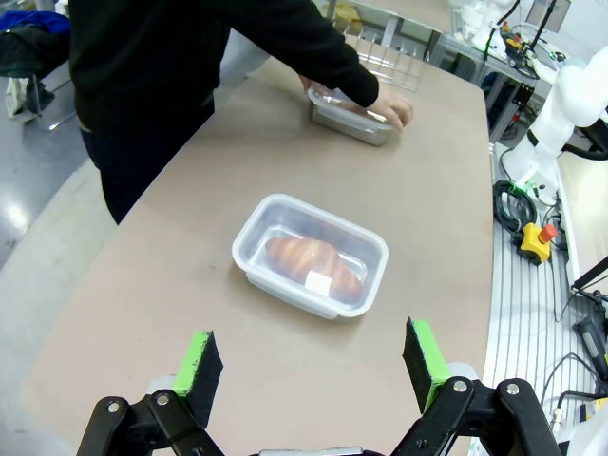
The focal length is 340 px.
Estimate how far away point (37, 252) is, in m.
1.340
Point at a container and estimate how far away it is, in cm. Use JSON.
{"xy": [281, 218], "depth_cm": 50.3}
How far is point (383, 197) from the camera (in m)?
0.599
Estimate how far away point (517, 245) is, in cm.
77.4
